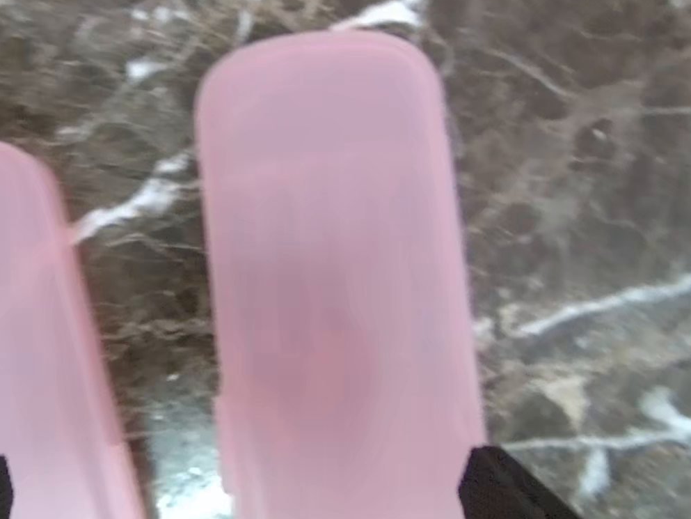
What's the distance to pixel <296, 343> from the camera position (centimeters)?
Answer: Pixel <296, 343> sits about 15.8 centimeters away.
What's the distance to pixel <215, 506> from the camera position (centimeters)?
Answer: Pixel <215, 506> sits about 15.4 centimeters away.
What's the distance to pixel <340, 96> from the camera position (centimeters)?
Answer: Pixel <340, 96> sits about 15.8 centimeters away.
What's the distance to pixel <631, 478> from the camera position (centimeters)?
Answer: Pixel <631, 478> sits about 18.5 centimeters away.
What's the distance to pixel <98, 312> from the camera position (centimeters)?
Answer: Pixel <98, 312> sits about 14.3 centimeters away.
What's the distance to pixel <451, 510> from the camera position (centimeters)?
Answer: Pixel <451, 510> sits about 17.2 centimeters away.
